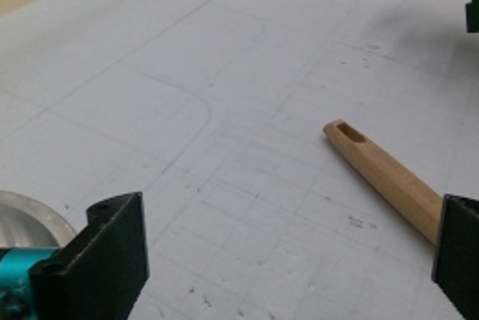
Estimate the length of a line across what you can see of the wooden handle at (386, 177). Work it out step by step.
Actual span: about 2.0 cm
Opposite edges: (375, 189), (399, 164)
Apparent span = sqrt((399 - 375)^2 + (189 - 164)^2) = 35 px
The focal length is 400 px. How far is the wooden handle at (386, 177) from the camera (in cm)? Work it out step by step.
Distance = focal length * actual span / apparent span = 400 * 2.0 / 35 = 22.9 cm
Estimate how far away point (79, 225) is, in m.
0.200
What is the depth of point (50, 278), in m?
0.068
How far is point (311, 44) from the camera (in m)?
0.354
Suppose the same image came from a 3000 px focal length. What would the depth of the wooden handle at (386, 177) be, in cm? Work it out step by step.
Distance = focal length * actual span / apparent span = 3000 * 2.0 / 35 = 171.4 cm
